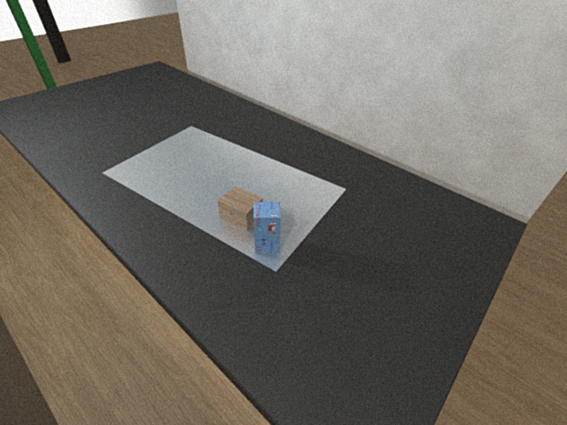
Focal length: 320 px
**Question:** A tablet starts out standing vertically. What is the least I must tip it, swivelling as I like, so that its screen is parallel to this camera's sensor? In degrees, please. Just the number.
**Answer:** 43

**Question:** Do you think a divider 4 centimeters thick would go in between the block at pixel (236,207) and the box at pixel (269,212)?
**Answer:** No.

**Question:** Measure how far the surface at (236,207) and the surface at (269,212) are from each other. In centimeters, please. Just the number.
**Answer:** 9

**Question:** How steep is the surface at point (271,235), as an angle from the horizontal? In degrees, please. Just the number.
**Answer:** 90

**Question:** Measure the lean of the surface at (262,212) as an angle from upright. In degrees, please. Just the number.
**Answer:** 90

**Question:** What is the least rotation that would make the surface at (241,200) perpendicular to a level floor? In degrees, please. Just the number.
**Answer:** 90

